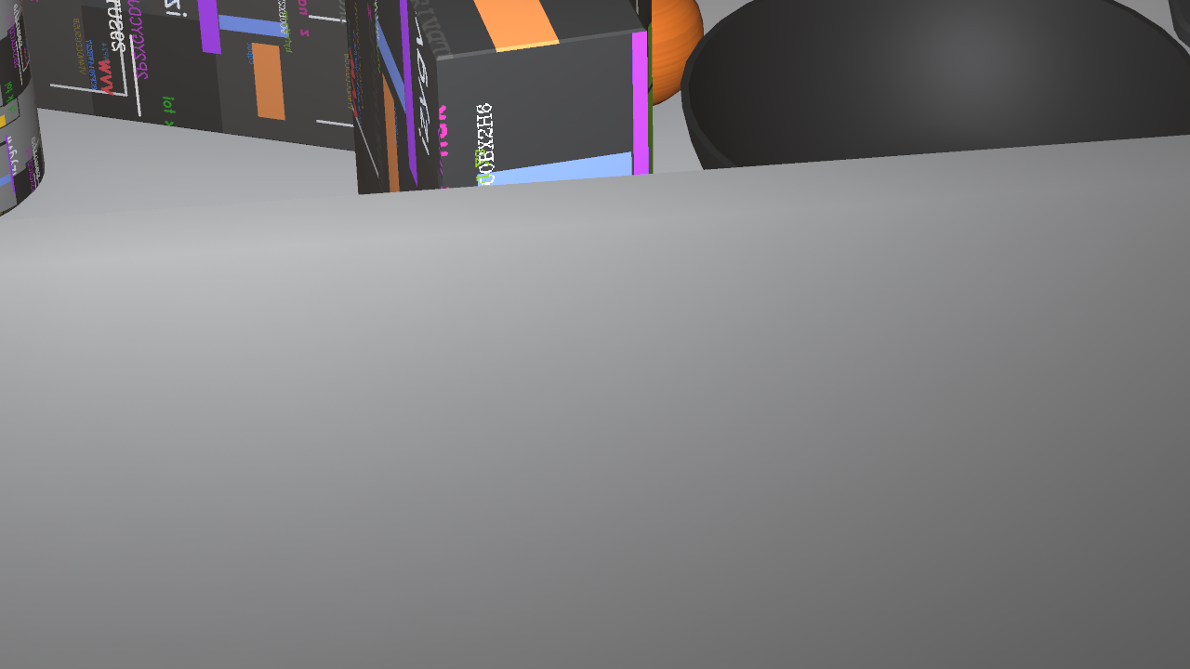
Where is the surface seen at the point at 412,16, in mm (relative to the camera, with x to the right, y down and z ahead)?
(-53, -92, 948)

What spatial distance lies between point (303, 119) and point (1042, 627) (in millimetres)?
502

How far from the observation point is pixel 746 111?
1229mm

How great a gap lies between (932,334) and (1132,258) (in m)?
0.052

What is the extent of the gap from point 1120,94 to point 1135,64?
1.3 cm

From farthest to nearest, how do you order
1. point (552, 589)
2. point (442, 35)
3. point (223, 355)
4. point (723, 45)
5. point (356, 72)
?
point (723, 45) > point (356, 72) > point (442, 35) > point (552, 589) > point (223, 355)

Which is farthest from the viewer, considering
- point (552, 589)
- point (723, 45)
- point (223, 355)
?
point (723, 45)

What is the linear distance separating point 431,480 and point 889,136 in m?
0.479

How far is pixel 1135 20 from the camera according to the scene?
1.217m

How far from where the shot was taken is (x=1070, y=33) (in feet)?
4.071

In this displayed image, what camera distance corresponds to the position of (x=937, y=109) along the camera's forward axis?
1.260 metres

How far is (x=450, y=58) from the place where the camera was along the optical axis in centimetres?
91.8

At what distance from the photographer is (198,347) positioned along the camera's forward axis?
2.583 ft

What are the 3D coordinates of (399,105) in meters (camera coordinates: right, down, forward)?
(-0.060, -0.070, 1.001)

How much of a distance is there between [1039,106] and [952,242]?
1.532 ft

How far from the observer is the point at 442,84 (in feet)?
3.026

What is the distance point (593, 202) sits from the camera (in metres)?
0.787

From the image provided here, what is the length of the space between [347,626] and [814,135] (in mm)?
458

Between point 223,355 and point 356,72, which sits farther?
point 356,72

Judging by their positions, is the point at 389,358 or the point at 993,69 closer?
the point at 389,358

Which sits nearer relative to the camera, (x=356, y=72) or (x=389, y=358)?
(x=389, y=358)

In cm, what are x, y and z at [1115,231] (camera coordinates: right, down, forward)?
(12.7, -2.5, 79.7)

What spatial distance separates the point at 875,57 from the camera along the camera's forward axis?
4.131ft
